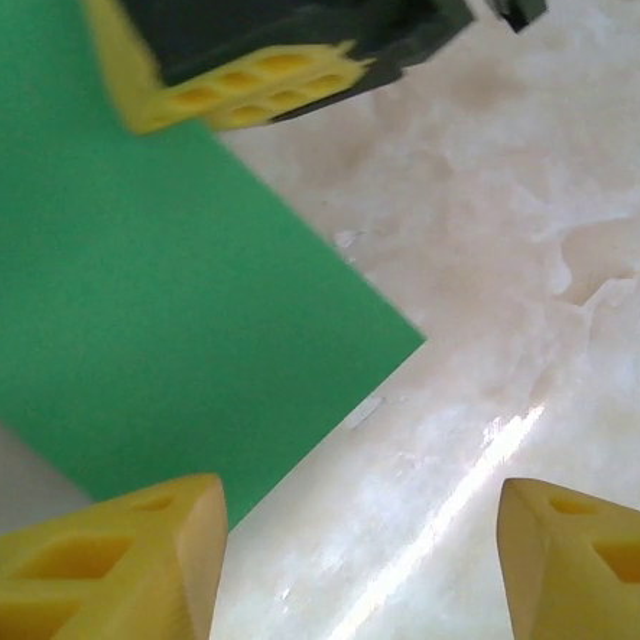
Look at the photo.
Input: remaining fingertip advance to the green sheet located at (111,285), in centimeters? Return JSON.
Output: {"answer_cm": 6.3}
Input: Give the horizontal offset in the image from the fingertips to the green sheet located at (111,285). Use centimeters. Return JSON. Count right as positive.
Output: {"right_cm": -6.5}
